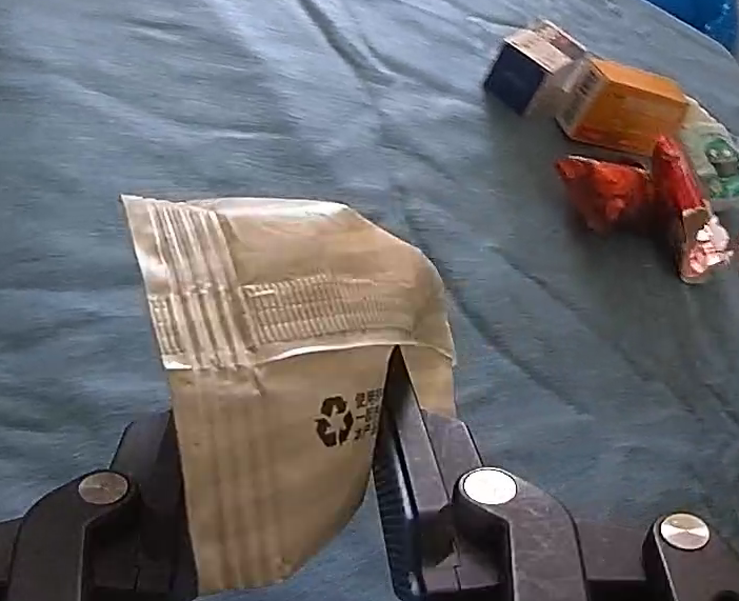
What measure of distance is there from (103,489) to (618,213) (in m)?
0.301

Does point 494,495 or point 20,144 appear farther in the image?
point 20,144

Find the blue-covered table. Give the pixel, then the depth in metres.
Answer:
[111,85], 0.255 metres

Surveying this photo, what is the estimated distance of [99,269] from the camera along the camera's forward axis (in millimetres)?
208

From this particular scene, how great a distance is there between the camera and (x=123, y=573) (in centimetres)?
6.9

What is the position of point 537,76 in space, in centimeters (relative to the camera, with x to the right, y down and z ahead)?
(10.1, -12.7, 35.4)

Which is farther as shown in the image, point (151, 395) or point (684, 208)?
point (684, 208)

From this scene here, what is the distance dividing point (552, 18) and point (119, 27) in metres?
0.363

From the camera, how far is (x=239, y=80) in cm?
29.0

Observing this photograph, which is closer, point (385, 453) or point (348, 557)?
point (385, 453)

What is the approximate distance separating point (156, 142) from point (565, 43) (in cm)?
27.5

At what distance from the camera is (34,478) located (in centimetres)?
16.2

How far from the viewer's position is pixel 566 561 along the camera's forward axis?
0.229 feet

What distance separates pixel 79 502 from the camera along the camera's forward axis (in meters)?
0.074

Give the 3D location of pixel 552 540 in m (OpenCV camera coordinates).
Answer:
(0.023, 0.030, 0.074)

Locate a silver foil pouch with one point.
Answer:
(290, 317)

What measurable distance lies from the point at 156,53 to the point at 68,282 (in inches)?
5.41

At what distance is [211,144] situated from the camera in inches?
10.25

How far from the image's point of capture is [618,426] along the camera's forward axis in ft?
0.872
